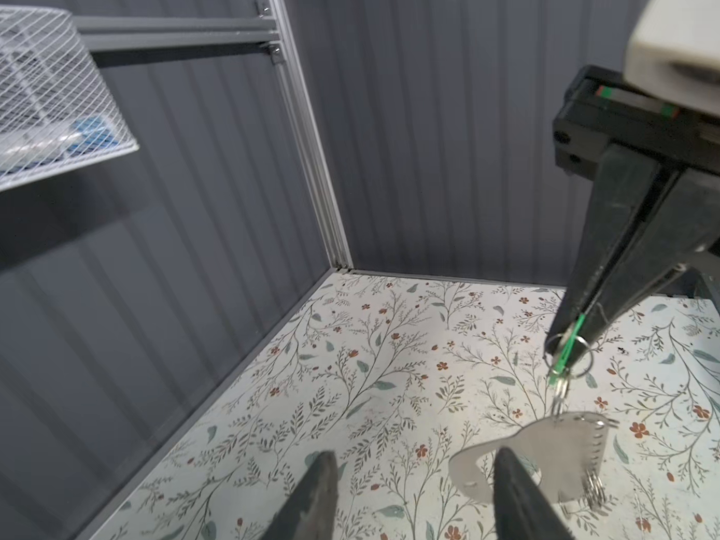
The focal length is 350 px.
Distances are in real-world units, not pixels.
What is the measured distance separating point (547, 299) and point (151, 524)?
61.1 cm

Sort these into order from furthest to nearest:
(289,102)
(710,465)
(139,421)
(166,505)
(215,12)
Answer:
(289,102) → (215,12) → (139,421) → (166,505) → (710,465)

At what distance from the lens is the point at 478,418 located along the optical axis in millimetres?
422

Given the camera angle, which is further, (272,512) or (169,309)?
(169,309)

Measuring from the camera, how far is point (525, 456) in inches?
8.07

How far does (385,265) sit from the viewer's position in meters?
0.840

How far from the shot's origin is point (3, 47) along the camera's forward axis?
0.302 meters

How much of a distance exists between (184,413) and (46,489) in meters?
0.158

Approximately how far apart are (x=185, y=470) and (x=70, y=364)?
0.580 feet

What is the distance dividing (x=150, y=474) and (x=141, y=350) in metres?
0.149

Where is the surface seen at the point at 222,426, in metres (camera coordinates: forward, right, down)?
(0.528, -0.188, 0.205)

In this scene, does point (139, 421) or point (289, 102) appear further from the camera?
point (289, 102)

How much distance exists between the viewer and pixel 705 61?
0.056 metres

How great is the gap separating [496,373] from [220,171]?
1.706 feet

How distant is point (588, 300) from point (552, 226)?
0.550 meters

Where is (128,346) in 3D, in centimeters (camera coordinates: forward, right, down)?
(50.8, -29.5, 9.3)

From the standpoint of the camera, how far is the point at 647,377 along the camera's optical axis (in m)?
0.399

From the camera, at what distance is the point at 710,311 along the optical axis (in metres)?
0.448

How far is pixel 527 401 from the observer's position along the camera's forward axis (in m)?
0.421

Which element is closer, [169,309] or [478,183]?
[169,309]

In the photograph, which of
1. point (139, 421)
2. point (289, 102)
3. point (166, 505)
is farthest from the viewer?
point (289, 102)

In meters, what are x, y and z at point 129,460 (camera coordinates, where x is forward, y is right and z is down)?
(0.518, -0.300, 0.237)

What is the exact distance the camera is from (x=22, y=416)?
16.76 inches
